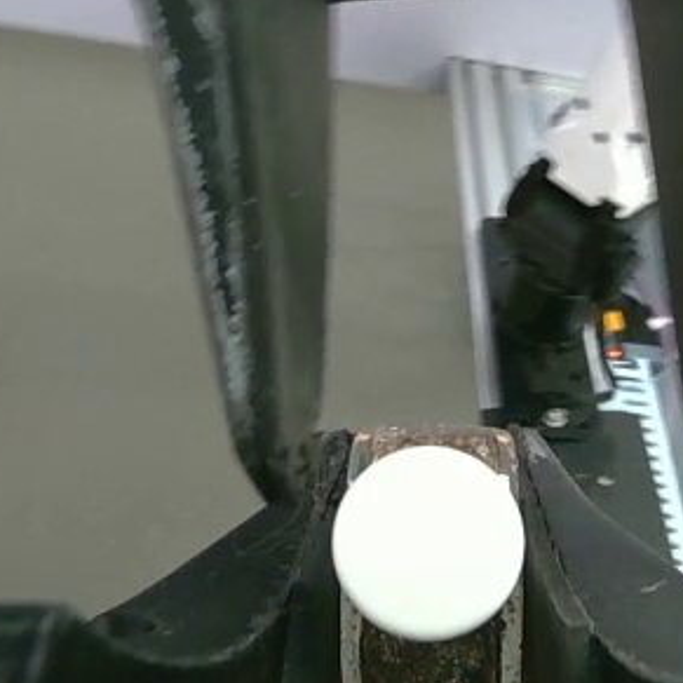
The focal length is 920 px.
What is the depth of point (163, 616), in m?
0.078
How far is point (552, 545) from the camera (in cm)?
9.9
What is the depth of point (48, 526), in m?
0.491
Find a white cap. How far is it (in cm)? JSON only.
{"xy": [428, 531], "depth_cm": 9.7}
